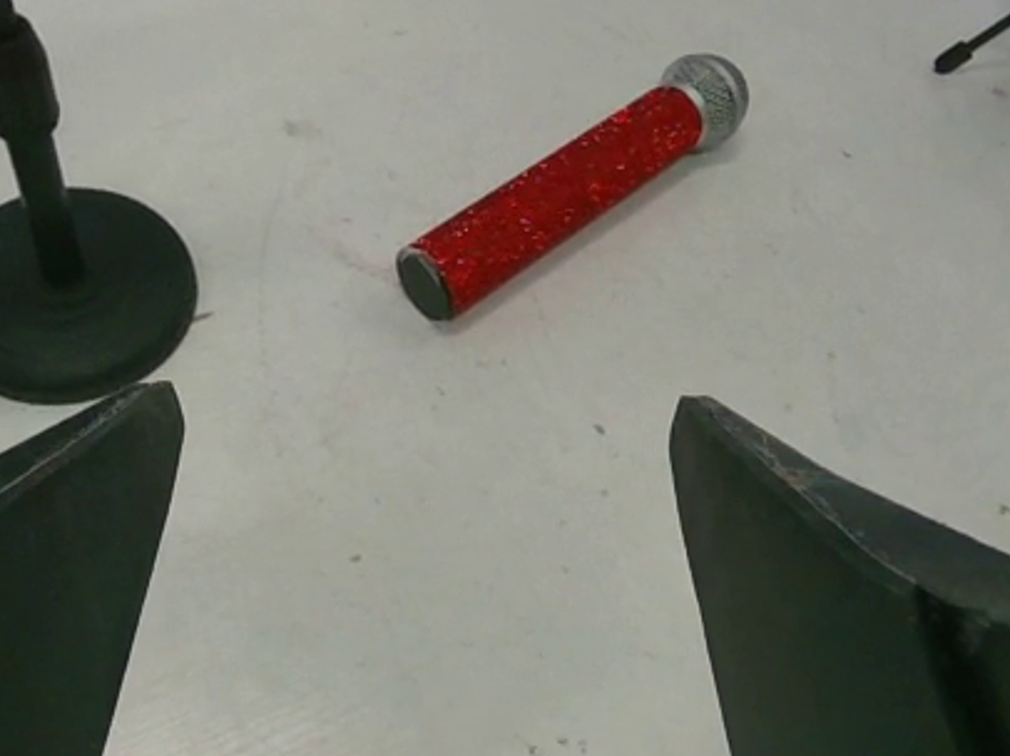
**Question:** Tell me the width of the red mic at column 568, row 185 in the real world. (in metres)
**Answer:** roughly 0.039 m

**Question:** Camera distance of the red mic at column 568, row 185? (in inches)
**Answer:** roughly 18.6 in

